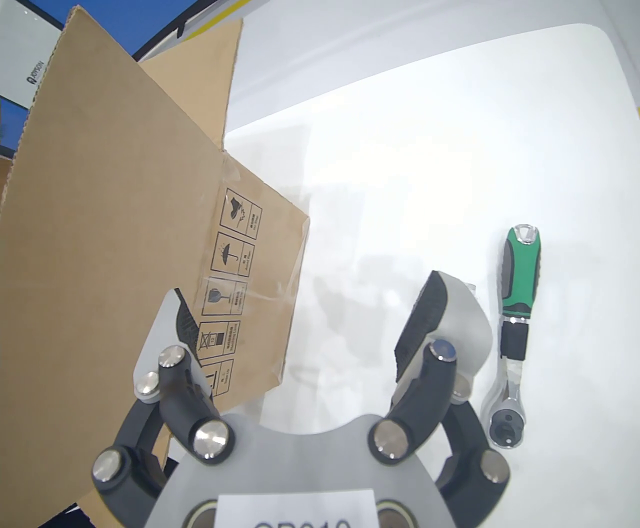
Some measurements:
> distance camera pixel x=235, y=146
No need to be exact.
42 centimetres
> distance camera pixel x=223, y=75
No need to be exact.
20 centimetres
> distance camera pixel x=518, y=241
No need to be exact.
21 centimetres
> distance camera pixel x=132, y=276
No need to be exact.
14 centimetres
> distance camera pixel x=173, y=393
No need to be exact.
7 centimetres
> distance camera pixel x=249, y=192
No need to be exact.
23 centimetres
